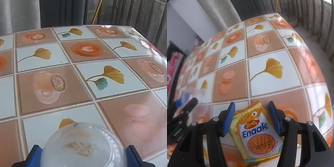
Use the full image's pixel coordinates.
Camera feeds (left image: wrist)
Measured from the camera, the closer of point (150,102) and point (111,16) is point (150,102).
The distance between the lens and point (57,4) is 32 inches.
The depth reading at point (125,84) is 10 inches.
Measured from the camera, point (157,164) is 6 inches away.
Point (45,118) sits 7 inches from the camera.
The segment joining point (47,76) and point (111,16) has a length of 61 inches.
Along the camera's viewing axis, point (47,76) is 10 inches out.
